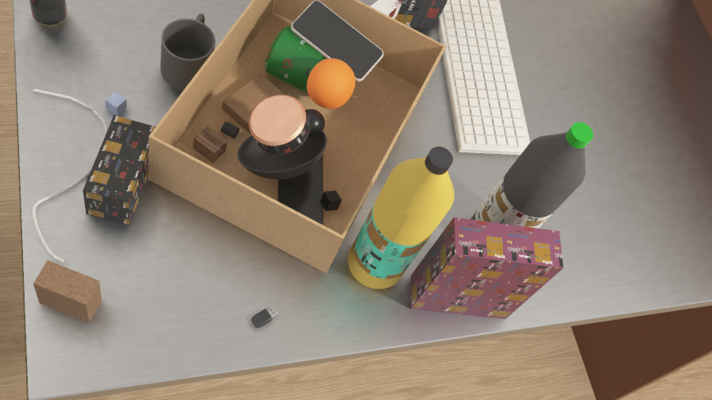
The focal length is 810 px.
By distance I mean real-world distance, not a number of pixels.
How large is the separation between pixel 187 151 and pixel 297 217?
0.24m

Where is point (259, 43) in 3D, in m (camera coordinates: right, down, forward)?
(-0.163, -0.265, 1.363)

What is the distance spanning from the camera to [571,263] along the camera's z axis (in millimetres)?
1301

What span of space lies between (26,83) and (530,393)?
57.65 inches

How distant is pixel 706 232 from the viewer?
1.39m

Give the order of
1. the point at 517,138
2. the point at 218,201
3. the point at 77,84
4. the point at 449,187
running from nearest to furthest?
the point at 449,187, the point at 218,201, the point at 77,84, the point at 517,138

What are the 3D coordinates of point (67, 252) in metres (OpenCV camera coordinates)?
(-0.400, 0.073, 1.120)

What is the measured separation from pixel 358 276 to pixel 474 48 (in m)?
0.51

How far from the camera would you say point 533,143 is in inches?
42.89

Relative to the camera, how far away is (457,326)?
3.944ft

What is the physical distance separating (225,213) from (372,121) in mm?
309

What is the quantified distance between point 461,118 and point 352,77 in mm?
243

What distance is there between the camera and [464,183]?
1327 millimetres

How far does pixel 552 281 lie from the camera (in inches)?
50.29

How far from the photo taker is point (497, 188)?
117.6 cm

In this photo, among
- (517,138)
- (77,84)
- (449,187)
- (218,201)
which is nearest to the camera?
(449,187)

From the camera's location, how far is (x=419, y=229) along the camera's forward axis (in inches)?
40.46

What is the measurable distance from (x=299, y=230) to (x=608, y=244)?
1.772 feet

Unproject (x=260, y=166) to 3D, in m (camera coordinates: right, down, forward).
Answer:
(-0.146, -0.051, 1.226)

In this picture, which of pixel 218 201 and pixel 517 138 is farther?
pixel 517 138

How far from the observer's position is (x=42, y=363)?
41.05 inches

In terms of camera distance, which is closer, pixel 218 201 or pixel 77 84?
pixel 218 201
